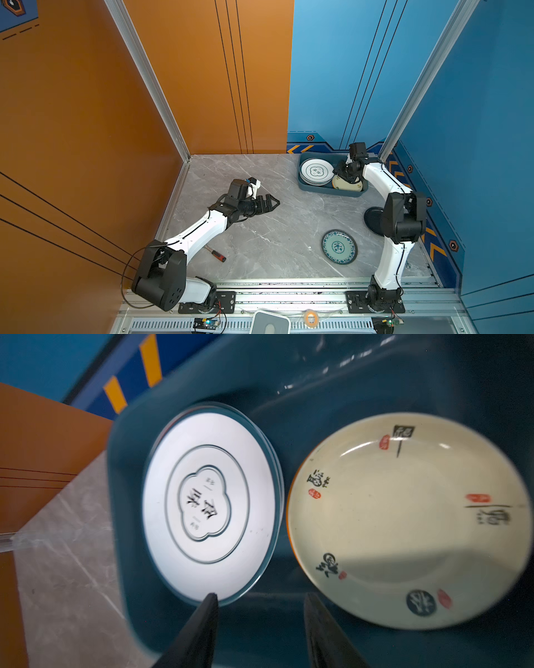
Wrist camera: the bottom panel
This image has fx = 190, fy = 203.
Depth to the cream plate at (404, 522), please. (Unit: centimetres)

Looks like 15.1 cm.

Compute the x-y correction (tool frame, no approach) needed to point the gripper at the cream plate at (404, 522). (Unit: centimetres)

Move 11.9 cm to the right and 0.1 cm up.

